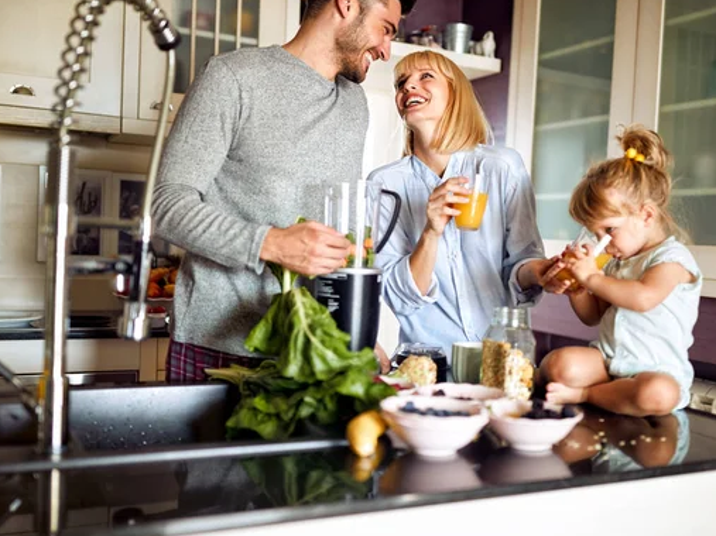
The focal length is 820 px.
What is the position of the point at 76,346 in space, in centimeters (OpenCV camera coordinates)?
(-86, 24, 250)

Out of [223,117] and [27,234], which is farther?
[27,234]

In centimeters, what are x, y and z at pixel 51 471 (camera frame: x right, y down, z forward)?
(-34, 22, 90)

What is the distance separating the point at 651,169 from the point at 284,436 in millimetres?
904

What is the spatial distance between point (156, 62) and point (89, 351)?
969mm

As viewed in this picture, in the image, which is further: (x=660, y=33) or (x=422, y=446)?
(x=660, y=33)

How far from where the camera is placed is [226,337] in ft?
5.22

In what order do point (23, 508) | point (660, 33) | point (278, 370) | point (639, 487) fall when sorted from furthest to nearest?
point (660, 33)
point (278, 370)
point (639, 487)
point (23, 508)

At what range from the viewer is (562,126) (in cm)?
282

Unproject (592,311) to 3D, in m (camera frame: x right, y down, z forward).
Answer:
(0.46, 0.08, 1.60)

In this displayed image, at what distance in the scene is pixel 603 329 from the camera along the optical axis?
1.47 metres

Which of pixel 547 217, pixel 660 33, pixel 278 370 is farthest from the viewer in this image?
pixel 547 217

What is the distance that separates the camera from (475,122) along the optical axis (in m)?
1.82

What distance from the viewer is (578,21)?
9.02 ft

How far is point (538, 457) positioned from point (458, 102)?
0.99m

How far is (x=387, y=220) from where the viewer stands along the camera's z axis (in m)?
1.84

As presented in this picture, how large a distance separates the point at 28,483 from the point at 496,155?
1.29 metres

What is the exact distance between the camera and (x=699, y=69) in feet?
7.56

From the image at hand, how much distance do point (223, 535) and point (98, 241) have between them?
8.13 ft

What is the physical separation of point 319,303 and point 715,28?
5.30ft

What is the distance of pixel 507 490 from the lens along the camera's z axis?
89 cm

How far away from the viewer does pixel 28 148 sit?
115 inches

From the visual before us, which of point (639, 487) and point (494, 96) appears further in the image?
point (494, 96)
